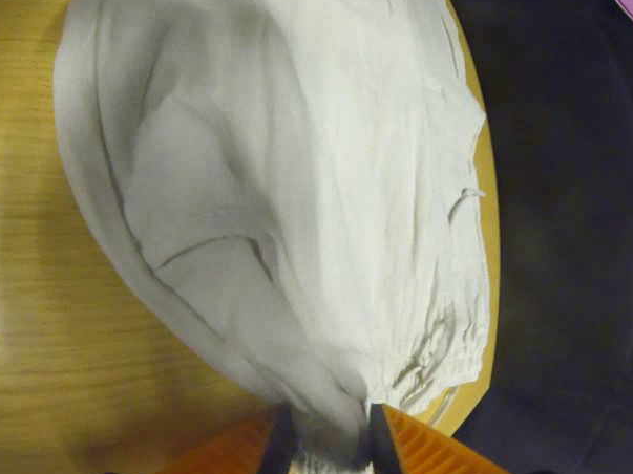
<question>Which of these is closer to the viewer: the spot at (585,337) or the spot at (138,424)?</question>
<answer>the spot at (138,424)</answer>
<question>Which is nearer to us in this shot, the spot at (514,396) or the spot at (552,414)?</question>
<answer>the spot at (552,414)</answer>
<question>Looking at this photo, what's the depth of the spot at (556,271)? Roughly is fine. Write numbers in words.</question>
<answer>forty-one centimetres</answer>
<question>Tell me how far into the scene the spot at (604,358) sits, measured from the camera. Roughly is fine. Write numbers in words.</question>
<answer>thirty-two centimetres</answer>
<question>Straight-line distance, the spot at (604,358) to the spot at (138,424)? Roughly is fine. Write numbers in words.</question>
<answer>fifty-five centimetres</answer>
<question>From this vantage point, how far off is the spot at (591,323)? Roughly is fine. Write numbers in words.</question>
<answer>thirty-five centimetres</answer>
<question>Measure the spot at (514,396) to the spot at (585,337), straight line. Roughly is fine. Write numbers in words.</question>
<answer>eighteen centimetres</answer>
